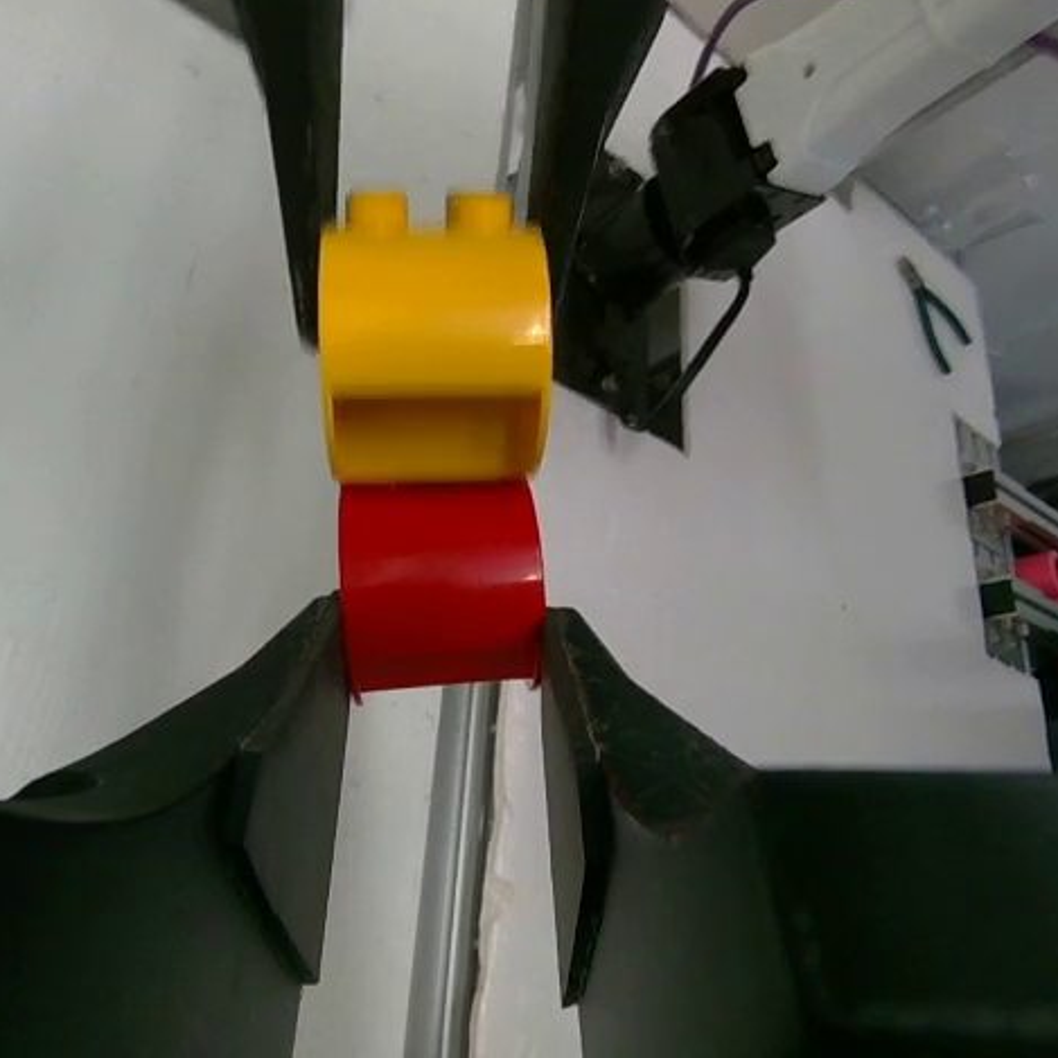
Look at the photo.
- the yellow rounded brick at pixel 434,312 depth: 4.8 inches.
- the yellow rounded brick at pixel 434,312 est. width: 1.2 inches.
